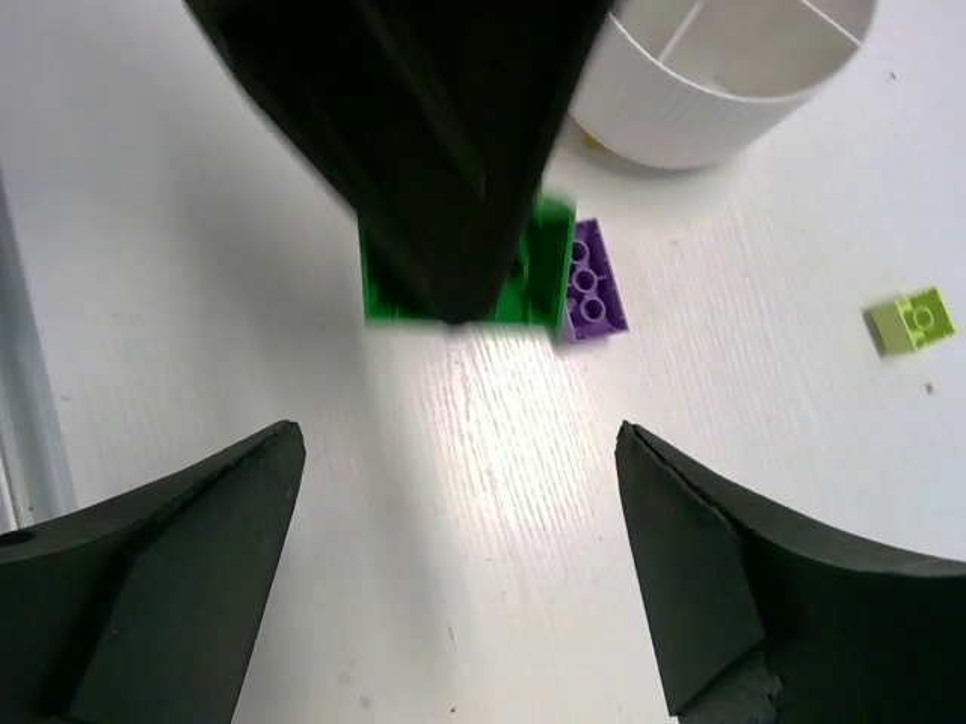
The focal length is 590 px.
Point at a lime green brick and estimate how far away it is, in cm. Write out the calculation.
Location: (910, 323)
Edges: (901, 295), (922, 347)
Size in the image = √((922 − 901)² + (347 − 295)²) = 56 px
Actual size ≈ 3.4 cm
Depth = focal length × actual size ÷ size in the image = 590 × 3.4 ÷ 56 = 35.8 cm
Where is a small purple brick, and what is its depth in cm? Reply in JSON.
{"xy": [595, 309], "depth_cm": 31.9}
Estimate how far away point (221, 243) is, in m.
0.308
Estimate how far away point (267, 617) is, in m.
0.290
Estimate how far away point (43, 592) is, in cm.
6.3
